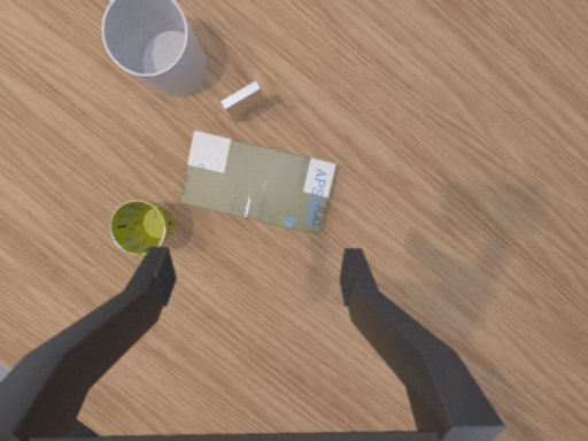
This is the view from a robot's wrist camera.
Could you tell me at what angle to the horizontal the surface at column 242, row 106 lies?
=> 89°.
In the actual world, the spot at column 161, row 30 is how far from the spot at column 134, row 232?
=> 21.2 centimeters.
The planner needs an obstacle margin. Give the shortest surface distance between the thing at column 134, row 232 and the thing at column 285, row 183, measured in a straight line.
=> 1.4 centimeters.
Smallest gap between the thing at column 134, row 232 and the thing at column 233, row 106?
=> 11.3 centimeters.
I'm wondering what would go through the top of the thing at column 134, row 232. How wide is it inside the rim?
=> 5.1 centimeters.
